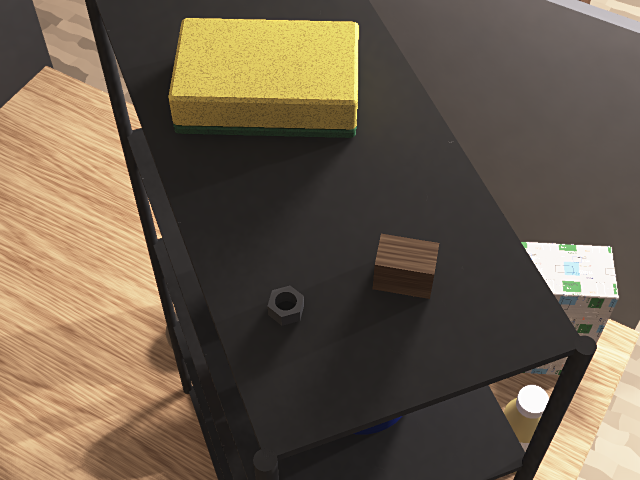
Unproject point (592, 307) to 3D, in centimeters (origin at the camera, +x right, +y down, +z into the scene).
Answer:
(28.1, 7.0, 96.6)

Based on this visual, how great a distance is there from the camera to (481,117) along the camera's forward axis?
140.3 cm

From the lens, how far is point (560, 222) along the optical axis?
1481mm

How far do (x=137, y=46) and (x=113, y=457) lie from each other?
58.8 centimetres

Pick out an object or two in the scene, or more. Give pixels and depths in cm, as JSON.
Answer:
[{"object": "sponge", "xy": [265, 78], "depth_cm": 51.5}, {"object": "nut", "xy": [282, 297], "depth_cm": 46.1}]

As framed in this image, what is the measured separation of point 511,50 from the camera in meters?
1.280

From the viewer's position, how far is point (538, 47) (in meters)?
1.252

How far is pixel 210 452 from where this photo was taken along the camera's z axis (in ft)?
3.358

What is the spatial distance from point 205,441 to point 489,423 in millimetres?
518

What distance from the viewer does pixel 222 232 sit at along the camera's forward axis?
0.489m

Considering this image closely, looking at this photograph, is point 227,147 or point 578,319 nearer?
point 227,147

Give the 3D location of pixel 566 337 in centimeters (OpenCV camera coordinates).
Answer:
(11.9, 4.7, 45.3)

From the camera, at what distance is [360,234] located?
1.603 ft

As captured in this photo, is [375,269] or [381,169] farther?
[381,169]

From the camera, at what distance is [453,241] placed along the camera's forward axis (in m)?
0.486

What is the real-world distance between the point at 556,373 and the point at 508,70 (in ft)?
1.480

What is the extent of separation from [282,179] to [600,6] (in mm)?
2167

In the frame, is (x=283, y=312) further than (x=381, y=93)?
No
